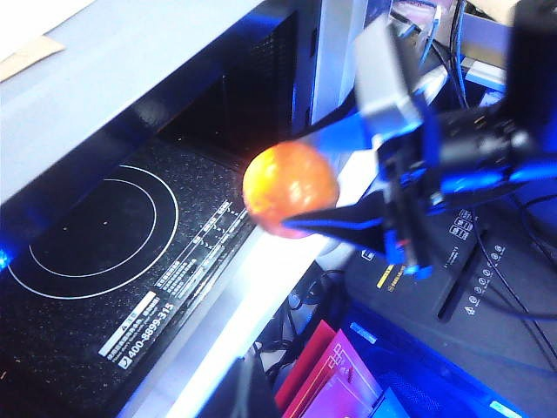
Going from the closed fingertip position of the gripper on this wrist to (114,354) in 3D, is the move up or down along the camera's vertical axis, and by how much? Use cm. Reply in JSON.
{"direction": "down", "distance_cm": 7.7}

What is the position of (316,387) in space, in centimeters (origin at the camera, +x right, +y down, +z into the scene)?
(4.4, 26.2, 58.4)

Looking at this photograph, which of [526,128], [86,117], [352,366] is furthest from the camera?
[352,366]

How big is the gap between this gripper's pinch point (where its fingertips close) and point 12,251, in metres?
0.106

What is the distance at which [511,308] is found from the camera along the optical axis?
25.83 inches

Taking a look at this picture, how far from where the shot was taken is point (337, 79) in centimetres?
36.5

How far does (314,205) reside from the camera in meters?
0.282

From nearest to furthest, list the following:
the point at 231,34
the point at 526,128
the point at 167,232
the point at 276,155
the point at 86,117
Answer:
the point at 86,117 < the point at 231,34 < the point at 526,128 < the point at 276,155 < the point at 167,232

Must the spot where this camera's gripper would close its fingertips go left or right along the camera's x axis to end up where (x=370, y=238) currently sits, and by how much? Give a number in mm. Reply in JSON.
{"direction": "right", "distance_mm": 67}

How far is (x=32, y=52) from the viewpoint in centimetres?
18.0

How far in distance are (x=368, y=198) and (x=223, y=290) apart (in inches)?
7.10

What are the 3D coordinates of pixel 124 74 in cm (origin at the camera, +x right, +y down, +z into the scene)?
(-7.2, -6.0, 17.6)

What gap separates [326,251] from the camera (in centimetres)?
69.7

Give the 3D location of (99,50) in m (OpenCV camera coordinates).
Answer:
(-0.087, -0.074, 0.185)

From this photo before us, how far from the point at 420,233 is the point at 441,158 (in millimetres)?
53

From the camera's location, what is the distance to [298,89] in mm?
359

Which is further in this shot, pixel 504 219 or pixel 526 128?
pixel 504 219

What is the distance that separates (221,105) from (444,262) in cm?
50.3

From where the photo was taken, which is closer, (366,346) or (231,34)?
(231,34)

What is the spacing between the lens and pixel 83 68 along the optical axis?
0.177 m

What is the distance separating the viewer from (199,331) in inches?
13.72

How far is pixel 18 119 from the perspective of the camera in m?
0.156

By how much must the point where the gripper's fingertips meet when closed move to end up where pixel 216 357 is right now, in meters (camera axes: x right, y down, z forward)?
(-0.052, 0.091, 0.251)

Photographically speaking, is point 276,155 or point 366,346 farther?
point 366,346

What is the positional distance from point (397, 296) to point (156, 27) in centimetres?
57.8

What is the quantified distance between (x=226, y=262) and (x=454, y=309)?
44.9 cm

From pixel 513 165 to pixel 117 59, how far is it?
0.241 metres
